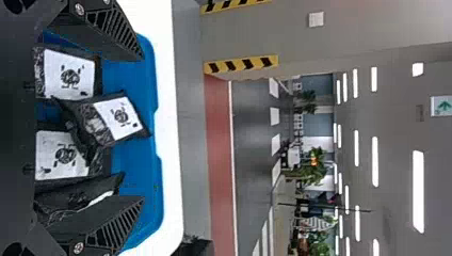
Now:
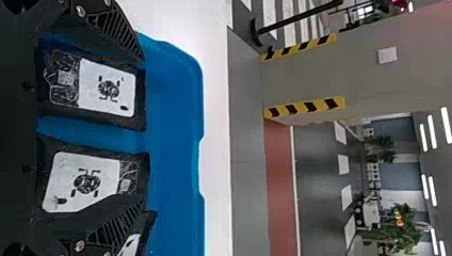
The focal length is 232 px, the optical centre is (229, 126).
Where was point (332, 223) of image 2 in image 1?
[262, 167]
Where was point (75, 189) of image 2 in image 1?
[56, 160]
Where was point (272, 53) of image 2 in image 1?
[212, 5]
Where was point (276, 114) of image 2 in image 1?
[216, 70]
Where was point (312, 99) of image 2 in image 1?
[250, 56]
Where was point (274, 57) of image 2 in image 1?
[215, 9]
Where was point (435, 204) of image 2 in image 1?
[340, 146]
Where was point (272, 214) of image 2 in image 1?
[211, 163]
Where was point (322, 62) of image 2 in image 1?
[260, 20]
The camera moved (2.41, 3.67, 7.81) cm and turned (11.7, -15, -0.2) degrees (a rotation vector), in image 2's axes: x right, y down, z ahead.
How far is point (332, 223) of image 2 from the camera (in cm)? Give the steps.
Match in image 1: (262, 167)
Lens distortion: small
With the camera's turn undone = (262, 167) rotated by (-11.7, 15, 0.2) degrees = (332, 224)
Disparity in y = 224 - 223 = 1 px, too small to triangulate
Depth by eye ~ 463.6 cm
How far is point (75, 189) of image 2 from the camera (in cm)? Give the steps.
Match in image 1: (56, 160)
Lens distortion: small
With the camera's turn undone = (56, 160) rotated by (-11.7, 15, 0.2) degrees = (131, 202)
Disparity in x = 131 - 75 = 56 px
Pixels from centre = 131 - 229 = -98 px
Depth = (focal length * move right - pixels from centre * move ahead) / disparity = (232 * 2.41 - (-98) * 7.81) / 56 = (559.12 - (-765.38)) / 56 = 1324.5 / 56 = 23.7 cm
